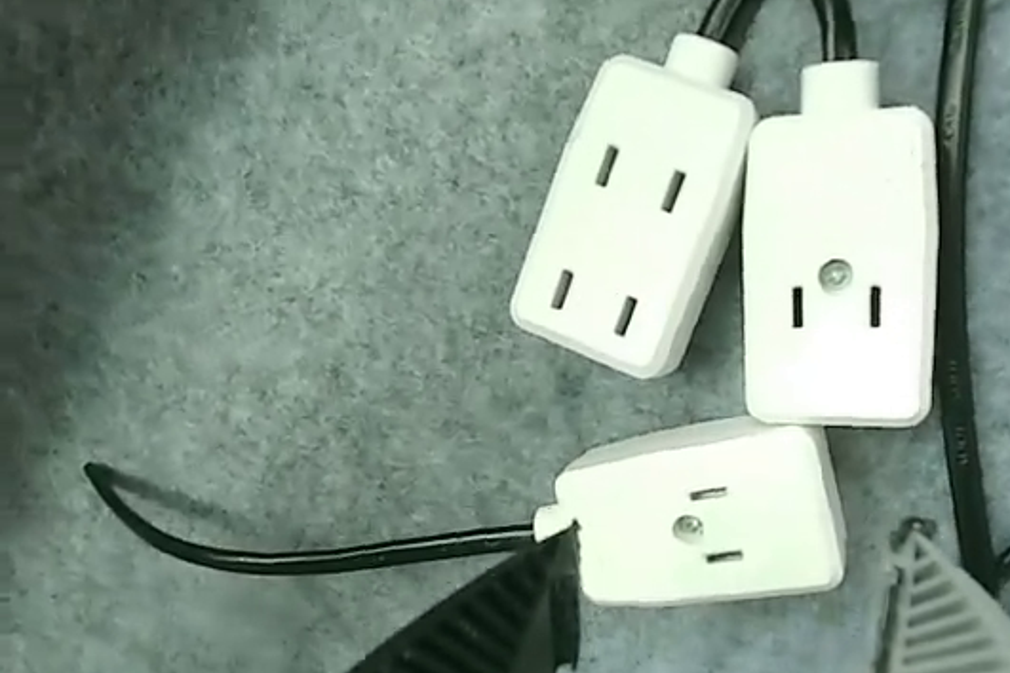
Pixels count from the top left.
the double socket at (x=628, y=215) distance from the single socket at (x=839, y=263) - 3.4 cm
true width of the double socket at (x=628, y=215) - 3.0 cm
max dimension of the double socket at (x=628, y=215) - 5.4 cm
